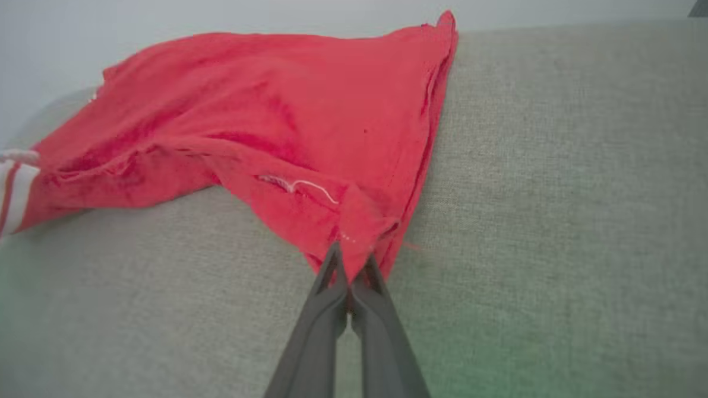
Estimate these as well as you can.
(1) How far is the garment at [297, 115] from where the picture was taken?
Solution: around 0.193 meters
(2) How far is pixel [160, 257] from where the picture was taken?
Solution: around 0.183 meters
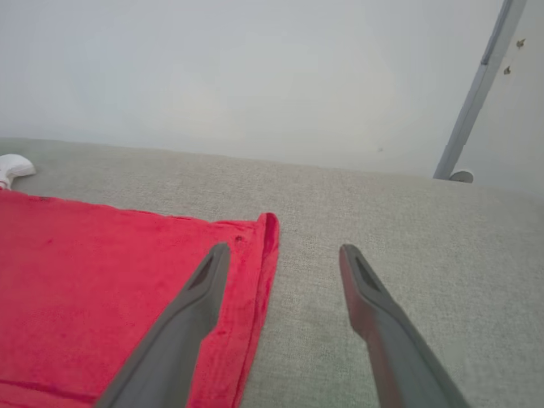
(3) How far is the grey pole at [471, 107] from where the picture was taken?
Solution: around 0.420 meters
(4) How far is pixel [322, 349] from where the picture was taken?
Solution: around 0.170 meters
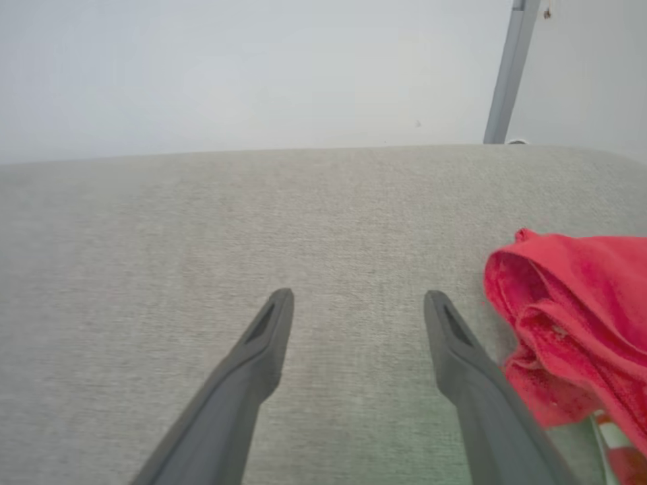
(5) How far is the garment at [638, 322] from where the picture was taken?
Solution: around 0.122 meters
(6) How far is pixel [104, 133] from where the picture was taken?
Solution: around 0.537 meters
